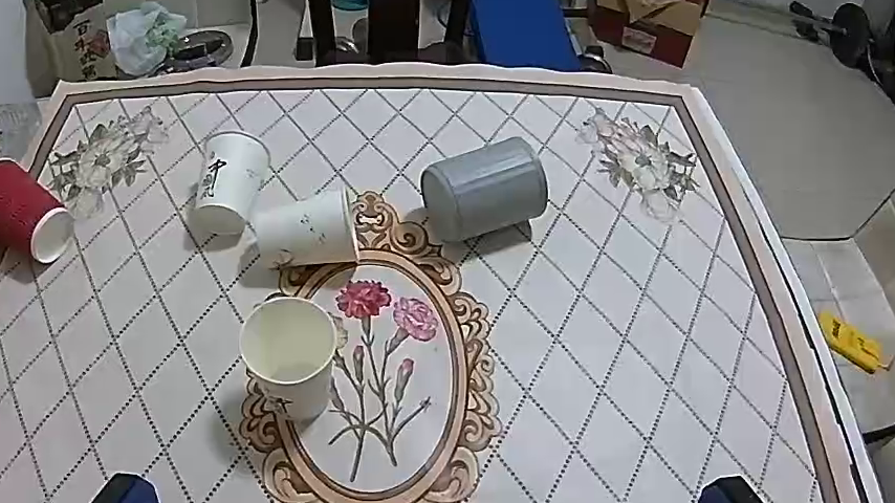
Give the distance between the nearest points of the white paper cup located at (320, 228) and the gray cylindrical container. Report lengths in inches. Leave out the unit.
3
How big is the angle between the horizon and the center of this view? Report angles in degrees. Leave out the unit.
50
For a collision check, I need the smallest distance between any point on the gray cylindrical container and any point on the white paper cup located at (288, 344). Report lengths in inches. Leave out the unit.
7
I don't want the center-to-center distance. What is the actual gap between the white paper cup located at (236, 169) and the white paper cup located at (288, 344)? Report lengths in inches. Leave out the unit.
6
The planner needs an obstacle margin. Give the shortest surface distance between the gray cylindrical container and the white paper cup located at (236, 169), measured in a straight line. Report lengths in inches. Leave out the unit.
6
